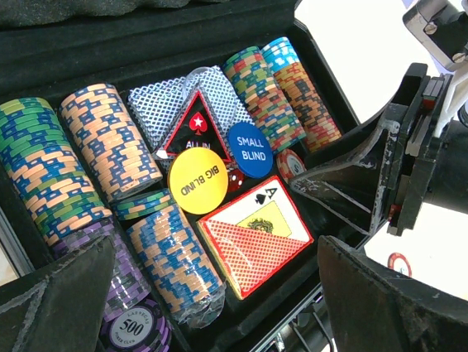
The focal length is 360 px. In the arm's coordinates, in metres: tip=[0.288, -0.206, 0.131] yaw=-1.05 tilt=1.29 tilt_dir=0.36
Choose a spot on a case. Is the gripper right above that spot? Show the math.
Case: at (40, 47)
Where the gripper would land: (150, 275)
Error right in the image ≈ -0.083 m
Error up in the image ≈ 0.112 m
Image right, in the arm's axes = (cos(yaw), sin(yaw)) = (cos(-1.05), sin(-1.05)) = (0.498, -0.867)
Image up, in the arm's axes = (-sin(yaw), cos(yaw)) = (0.867, 0.498)
Move = error right × image right + error up × image up = -0.083 × (0.498, -0.867) + 0.112 × (0.867, 0.498) = (0.056, 0.128) m
New position = tip + move = (0.288, -0.206) + (0.056, 0.128) = (0.344, -0.078) m
Distance to move = √(0.056² + 0.128²) = 0.140 m
Lined up (within 0.02 m)? 0.140 ≥ 0.02, so no
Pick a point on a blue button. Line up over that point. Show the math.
Blue button: at (249, 144)
Where the gripper would land: (150, 275)
Error right in the image ≈ 0.076 m
Error up in the image ≈ 0.113 m
Image right, in the arm's axes = (cos(yaw), sin(yaw)) = (cos(-1.05), sin(-1.05)) = (0.498, -0.867)
Image up, in the arm's axes = (-sin(yaw), cos(yaw)) = (0.867, 0.498)
Move = error right × image right + error up × image up = 0.076 × (0.498, -0.867) + 0.113 × (0.867, 0.498) = (0.136, -0.010) m
New position = tip + move = (0.288, -0.206) + (0.136, -0.010) = (0.424, -0.216) m
Distance to move = √(0.136² + (-0.010)²) = 0.136 m
Lined up already (within 0.02 m)? 0.136 ≥ 0.02, so no
